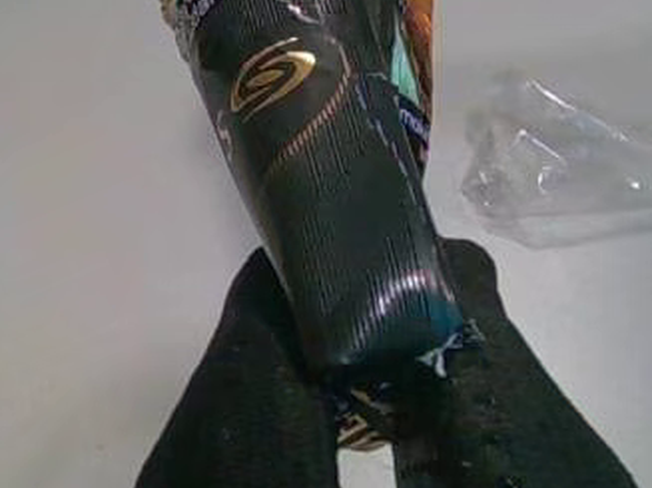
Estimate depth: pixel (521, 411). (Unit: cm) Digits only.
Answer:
6.7
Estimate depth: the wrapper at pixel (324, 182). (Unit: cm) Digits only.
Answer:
7.7
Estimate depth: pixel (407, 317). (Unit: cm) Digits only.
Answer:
7.0
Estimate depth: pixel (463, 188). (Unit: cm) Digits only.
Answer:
27.7
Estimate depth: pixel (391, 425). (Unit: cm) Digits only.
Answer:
7.8
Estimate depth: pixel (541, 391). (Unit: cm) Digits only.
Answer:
6.9
